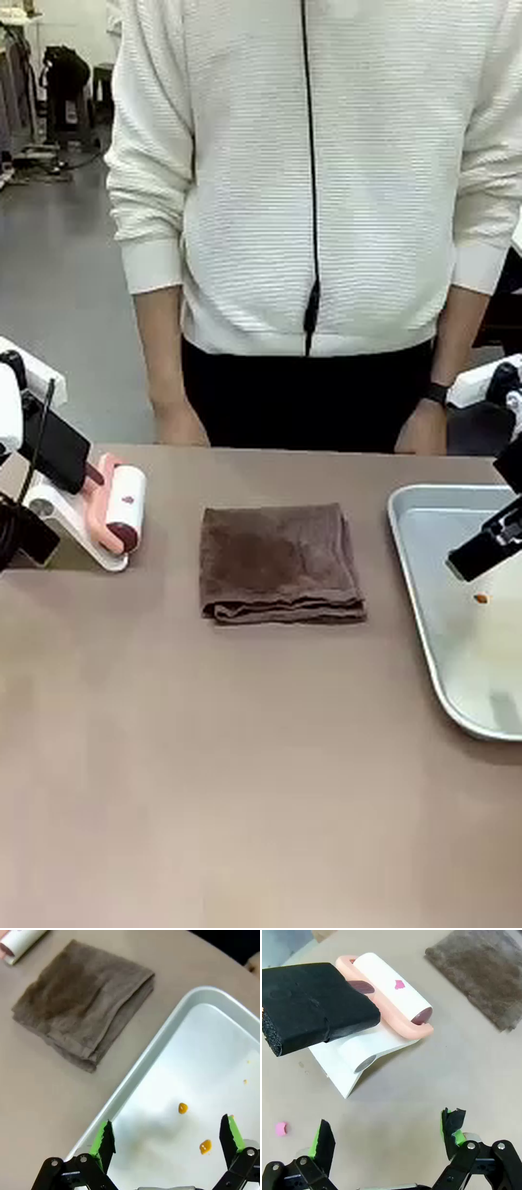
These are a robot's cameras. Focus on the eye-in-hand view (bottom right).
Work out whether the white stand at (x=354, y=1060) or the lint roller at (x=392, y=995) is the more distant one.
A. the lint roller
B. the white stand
A. the lint roller
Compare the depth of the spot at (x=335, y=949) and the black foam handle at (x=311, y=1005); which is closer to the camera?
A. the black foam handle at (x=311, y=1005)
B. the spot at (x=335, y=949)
A. the black foam handle at (x=311, y=1005)
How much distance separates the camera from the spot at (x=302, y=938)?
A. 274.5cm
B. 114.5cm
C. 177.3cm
B. 114.5cm
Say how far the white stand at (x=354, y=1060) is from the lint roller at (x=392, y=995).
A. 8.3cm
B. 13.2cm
A. 8.3cm
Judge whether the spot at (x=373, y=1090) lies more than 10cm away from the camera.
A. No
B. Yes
B. Yes
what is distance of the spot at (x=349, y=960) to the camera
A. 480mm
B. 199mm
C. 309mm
B. 199mm
